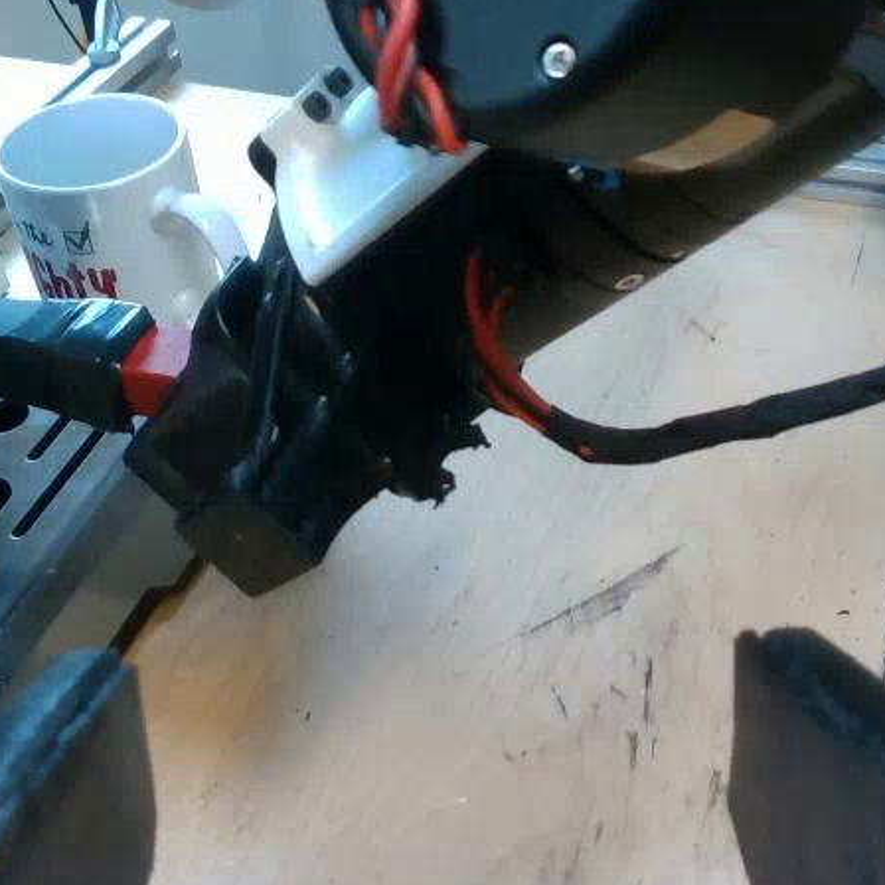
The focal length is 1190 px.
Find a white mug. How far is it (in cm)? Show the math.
Location: (95, 188)
Edges: (29, 261), (196, 177)
Span in pixels = sqrt((196 - 29)**2 + (261 - 177)**2) = 187 px
Actual span ~ 8.0 cm
Depth = focal length * actual span / span in pixels = 1190 * 8.0 / 187 = 50.9 cm
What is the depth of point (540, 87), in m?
0.150
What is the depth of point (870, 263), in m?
0.563
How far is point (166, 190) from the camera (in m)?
0.495
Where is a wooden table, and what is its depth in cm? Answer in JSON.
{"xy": [591, 611], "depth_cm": 42.8}
